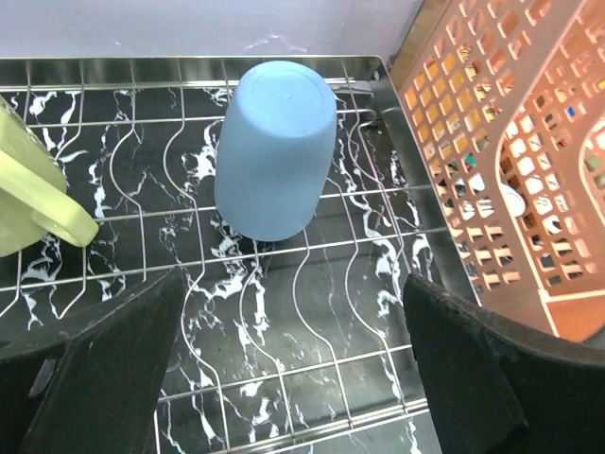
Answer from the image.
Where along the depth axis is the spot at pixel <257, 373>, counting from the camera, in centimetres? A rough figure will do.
about 28 centimetres
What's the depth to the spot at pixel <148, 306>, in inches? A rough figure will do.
about 5 inches
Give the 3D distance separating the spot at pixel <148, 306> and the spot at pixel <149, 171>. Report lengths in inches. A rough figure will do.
about 9 inches
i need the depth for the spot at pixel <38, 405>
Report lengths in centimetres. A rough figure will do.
about 7 centimetres
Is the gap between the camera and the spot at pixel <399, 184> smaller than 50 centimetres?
yes
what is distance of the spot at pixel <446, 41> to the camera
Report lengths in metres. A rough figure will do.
about 0.32 metres
